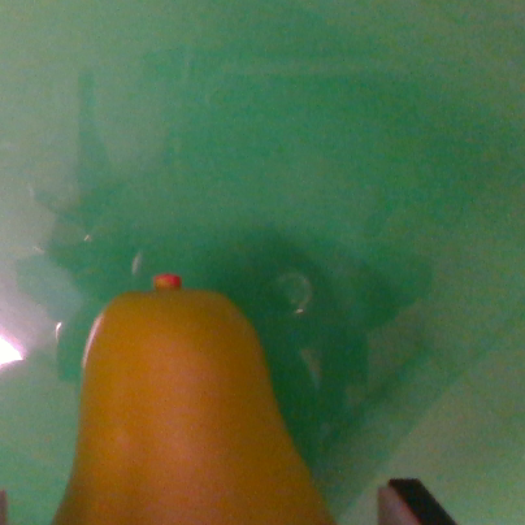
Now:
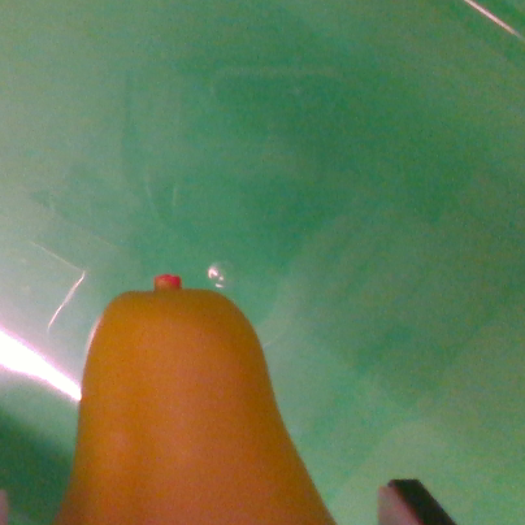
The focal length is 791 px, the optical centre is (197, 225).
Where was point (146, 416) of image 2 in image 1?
moved
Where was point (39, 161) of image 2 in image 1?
[10, 117]
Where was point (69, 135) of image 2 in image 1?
[56, 76]
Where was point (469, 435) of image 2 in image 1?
out of view
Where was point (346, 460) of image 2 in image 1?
out of view
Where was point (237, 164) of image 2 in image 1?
[318, 122]
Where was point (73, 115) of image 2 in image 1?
[63, 43]
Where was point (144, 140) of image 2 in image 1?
[174, 85]
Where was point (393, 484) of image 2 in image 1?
on the gripper
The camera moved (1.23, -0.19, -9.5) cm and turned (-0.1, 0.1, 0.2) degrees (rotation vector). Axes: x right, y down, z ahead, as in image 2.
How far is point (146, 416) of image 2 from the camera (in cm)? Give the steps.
Same point in image 1: it moved, so can't triangulate
Estimated depth ≈ 12.5 cm
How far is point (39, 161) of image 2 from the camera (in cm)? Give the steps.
Same point in image 1: (10, 117)
Lens distortion: small
Corrected for the turn = (10, 117) rotated by (0.1, -0.1, -0.2) degrees = (8, 116)
Parallax in y = 116 - 161 = -45 px
Pixels from centre = 116 - 225 = -109 px
Depth = (focal length * move down - pixels from centre * move ahead) / parallax = (791 * (-0.19) - (-109) * (-9.5)) / (-45) = (-150.29 - 1035.5) / (-45) = -1185.79 / (-45) = 26.4 cm
